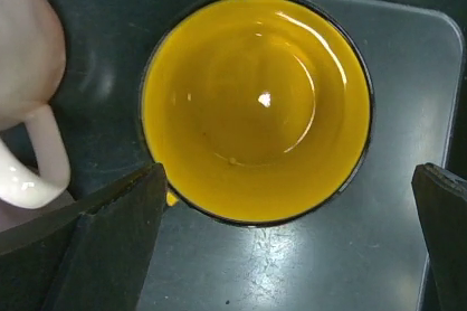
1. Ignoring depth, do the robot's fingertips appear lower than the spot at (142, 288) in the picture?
No.
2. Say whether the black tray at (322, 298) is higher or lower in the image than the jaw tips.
Lower.
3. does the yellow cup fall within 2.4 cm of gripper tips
No.
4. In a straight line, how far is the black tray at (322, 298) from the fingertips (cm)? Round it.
14
